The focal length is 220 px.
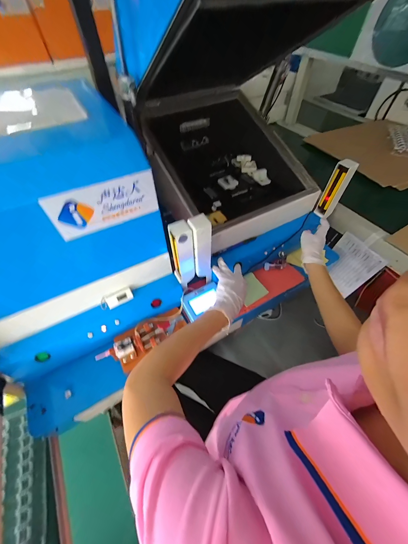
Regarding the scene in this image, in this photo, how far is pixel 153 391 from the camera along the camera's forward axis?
0.30 metres

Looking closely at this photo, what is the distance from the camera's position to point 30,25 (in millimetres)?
1210

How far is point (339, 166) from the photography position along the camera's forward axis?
557 mm

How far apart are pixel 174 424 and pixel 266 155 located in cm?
73.2

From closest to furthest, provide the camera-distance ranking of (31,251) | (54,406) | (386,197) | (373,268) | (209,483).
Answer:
(209,483) < (31,251) < (54,406) < (373,268) < (386,197)

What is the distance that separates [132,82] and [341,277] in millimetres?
794

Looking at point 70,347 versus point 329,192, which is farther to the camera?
point 329,192

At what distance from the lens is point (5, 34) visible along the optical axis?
123.8 cm

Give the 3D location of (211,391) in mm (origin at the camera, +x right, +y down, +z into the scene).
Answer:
(19, 339, 617)

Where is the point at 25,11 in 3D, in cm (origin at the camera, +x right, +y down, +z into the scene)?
(-96.9, -141.9, 115.0)

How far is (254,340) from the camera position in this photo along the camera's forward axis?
1157 millimetres

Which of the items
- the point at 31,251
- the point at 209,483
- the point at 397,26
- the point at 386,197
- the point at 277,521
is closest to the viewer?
the point at 277,521

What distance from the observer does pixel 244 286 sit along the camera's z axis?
510 millimetres

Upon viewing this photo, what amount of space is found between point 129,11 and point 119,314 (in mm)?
733

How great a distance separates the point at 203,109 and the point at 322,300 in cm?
69.5

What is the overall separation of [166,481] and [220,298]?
1.074 ft

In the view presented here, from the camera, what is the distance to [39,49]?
51.45 inches

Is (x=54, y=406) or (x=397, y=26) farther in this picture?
(x=397, y=26)

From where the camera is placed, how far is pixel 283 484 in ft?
0.47

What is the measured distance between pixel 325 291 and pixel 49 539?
732 mm

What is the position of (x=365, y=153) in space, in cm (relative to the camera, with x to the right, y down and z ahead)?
(77.4, -57.0, 103.9)

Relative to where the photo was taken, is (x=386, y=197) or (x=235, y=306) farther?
(x=386, y=197)

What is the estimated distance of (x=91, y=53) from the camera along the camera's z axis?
1.665ft
